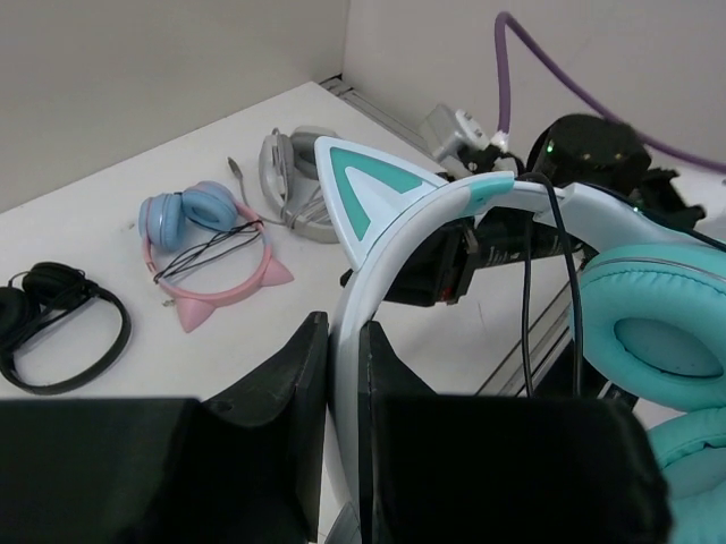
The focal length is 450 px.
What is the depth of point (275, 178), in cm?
69.2
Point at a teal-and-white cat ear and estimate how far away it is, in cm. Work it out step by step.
Location: (369, 186)
Opposite edges: (317, 141), (394, 220)
Size in pixels = √((394 - 317)² + (220 - 141)²) = 110 px
Physical size ≈ 3.9 cm
Distance = focal length · physical size / size in pixels = 450 · 3.9 / 110 = 16.0 cm
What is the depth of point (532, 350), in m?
0.658
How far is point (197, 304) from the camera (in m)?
0.605
